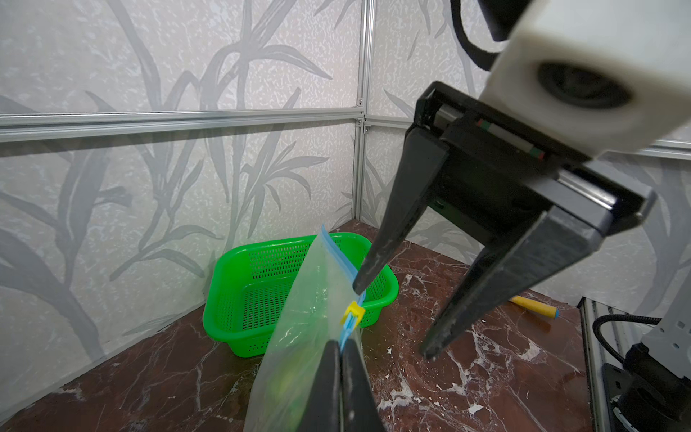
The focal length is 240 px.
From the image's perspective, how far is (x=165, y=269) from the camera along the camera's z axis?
1.716 ft

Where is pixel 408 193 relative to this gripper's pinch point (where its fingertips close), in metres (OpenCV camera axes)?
(0.031, -0.060, 0.021)

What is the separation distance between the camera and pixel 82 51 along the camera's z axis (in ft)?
1.167

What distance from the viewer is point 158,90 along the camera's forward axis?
43.6 centimetres

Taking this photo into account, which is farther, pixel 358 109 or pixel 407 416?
pixel 358 109

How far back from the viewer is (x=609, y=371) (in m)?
0.449

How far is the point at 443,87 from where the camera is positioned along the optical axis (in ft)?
0.396

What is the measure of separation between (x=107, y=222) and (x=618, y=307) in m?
1.136

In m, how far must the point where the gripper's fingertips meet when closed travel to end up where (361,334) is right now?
0.462

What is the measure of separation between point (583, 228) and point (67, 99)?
0.588 m

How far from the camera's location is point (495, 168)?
4.12 inches

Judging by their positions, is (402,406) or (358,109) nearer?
(402,406)

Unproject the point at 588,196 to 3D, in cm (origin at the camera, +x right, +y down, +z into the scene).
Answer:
(10.1, -0.7, 10.0)

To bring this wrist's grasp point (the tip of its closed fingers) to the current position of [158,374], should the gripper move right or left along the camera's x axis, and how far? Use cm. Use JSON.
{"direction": "left", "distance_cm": 33.0}

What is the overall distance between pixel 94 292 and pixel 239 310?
0.831 ft

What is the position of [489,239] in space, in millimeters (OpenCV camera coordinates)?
(85, 14, 142)

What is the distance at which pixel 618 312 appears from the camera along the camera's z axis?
592 millimetres

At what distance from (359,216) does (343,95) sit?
44.6 cm

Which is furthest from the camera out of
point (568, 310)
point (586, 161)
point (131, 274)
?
point (568, 310)

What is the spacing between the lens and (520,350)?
1.630 ft

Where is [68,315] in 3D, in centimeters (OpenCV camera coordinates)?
(-48.0, 16.5, 41.9)

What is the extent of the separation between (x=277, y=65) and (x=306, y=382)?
66.9 centimetres

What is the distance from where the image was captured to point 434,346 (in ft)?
0.358

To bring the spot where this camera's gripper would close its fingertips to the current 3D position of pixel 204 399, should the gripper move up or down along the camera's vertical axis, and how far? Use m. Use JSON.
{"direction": "down", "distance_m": 0.234}

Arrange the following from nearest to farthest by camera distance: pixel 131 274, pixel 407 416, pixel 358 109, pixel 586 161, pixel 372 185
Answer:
pixel 586 161, pixel 407 416, pixel 131 274, pixel 358 109, pixel 372 185

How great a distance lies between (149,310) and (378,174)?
0.764m

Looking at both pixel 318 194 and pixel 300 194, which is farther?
pixel 318 194
